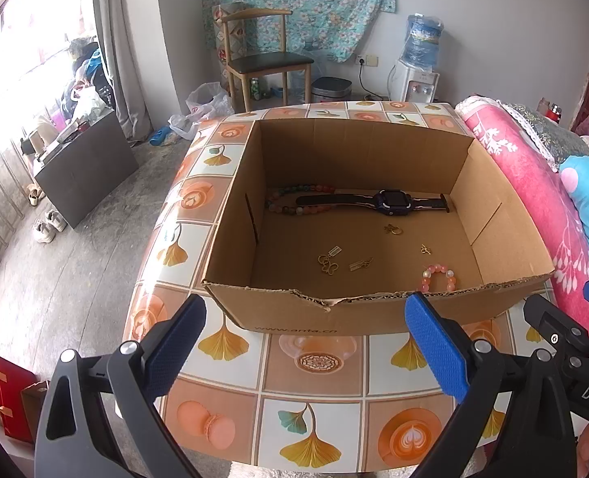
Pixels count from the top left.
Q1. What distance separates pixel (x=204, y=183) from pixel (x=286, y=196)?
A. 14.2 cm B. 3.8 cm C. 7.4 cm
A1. A

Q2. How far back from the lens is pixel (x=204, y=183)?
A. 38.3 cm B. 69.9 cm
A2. A

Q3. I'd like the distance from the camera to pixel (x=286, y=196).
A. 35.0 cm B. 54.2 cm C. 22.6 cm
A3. A

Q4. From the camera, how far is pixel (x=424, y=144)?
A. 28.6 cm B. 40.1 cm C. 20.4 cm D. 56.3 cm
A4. A

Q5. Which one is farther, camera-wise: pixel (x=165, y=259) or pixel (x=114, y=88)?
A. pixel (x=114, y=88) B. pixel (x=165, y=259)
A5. A

